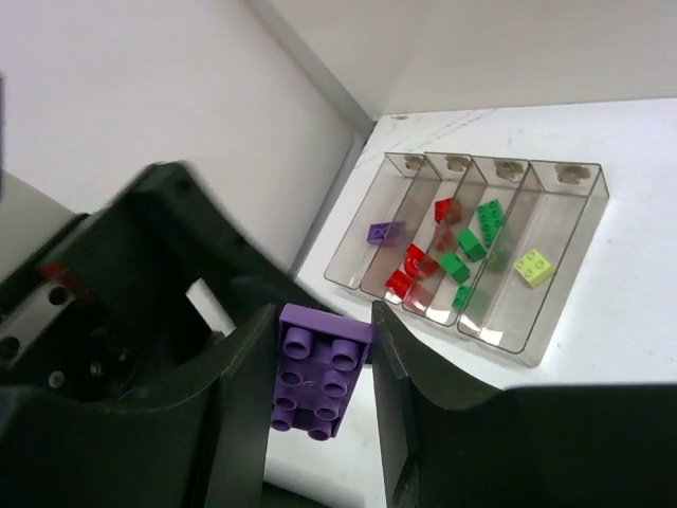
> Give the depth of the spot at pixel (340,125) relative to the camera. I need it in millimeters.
Approximately 917 millimeters.
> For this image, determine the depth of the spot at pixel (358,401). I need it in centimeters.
Estimated at 57.1 centimeters.
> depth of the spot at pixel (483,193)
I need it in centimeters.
About 59.8 centimeters.
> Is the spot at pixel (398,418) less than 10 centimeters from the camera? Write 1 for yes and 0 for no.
1
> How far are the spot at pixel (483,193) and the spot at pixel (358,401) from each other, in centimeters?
~34.2 centimeters
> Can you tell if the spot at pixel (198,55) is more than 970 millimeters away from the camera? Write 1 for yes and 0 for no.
0
